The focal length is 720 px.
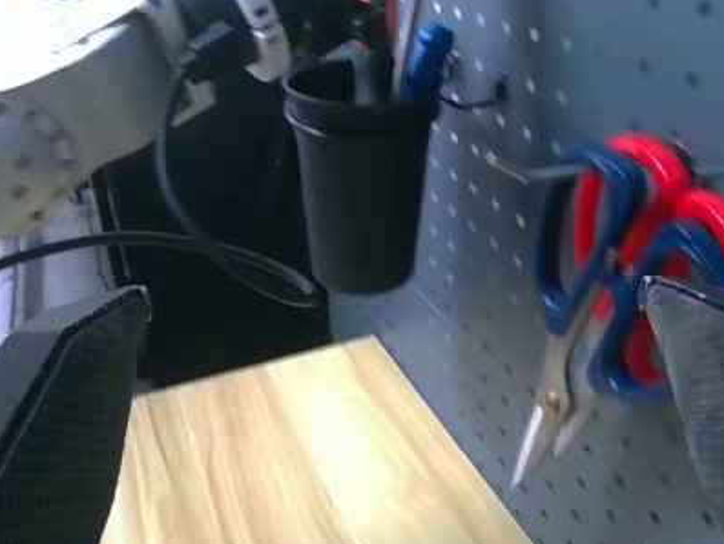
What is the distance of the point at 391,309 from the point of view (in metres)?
0.61

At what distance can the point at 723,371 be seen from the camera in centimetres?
8.9

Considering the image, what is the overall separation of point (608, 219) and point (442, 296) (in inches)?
10.09

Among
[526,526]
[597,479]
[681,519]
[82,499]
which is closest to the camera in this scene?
[82,499]

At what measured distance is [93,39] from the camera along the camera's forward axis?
24.2 cm

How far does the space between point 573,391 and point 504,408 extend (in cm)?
14.3

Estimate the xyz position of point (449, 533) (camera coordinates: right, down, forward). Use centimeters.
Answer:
(5.5, 16.4, 45.7)

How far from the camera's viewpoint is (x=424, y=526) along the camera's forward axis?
46.4cm

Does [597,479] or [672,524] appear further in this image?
[597,479]

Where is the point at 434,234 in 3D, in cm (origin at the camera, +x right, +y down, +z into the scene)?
(4.9, -2.5, 48.2)

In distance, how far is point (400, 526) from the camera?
465 mm

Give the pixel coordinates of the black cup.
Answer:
[362,185]

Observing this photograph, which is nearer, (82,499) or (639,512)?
(82,499)

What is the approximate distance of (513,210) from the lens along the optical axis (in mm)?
377

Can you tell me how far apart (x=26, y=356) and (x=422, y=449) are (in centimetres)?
47.3

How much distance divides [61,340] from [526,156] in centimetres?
30.6

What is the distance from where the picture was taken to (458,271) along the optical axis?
0.46 metres

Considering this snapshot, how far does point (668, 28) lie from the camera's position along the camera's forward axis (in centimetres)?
25.4
